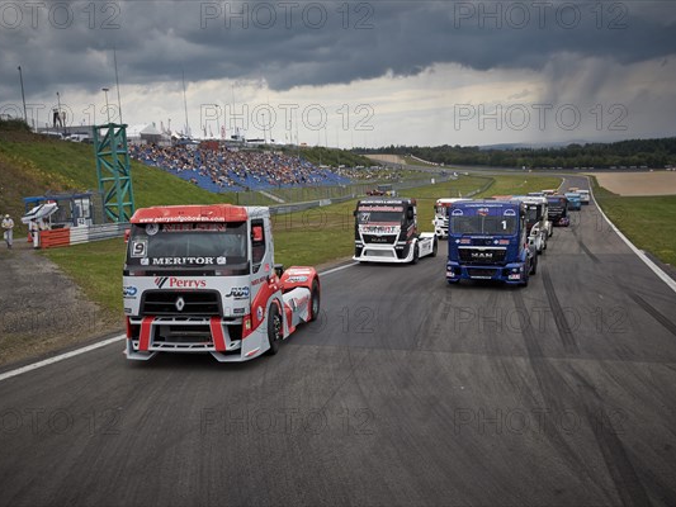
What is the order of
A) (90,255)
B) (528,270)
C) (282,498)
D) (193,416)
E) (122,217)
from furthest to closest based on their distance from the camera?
(122,217)
(90,255)
(528,270)
(193,416)
(282,498)

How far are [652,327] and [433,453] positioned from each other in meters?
8.46

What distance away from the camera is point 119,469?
6194 millimetres

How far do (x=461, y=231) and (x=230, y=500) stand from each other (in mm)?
14144

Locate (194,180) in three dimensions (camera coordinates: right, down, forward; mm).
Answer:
(-14891, -7575, 62781)

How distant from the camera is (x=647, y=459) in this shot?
256 inches

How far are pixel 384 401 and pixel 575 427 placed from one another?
240cm

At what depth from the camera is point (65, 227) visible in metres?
33.0

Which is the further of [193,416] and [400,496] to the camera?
[193,416]

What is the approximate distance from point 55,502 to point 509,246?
14769mm

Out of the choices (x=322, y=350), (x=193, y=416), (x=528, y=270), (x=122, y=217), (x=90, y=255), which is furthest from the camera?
(x=122, y=217)

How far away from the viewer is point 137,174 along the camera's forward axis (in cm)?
5787

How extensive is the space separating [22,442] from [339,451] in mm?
3623

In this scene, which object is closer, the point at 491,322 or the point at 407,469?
the point at 407,469

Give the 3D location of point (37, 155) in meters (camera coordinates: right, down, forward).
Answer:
(-26.66, -8.72, 53.30)

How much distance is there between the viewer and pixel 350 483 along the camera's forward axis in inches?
232

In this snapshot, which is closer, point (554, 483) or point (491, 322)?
point (554, 483)

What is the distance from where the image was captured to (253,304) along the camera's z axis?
9.75 m

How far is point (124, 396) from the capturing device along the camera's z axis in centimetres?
851

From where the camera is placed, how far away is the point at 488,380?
9.28 metres

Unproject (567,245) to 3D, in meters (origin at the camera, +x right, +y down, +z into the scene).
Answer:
(11.70, -0.42, 31.23)

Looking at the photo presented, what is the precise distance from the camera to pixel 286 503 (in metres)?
5.49

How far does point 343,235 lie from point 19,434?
30.9 metres
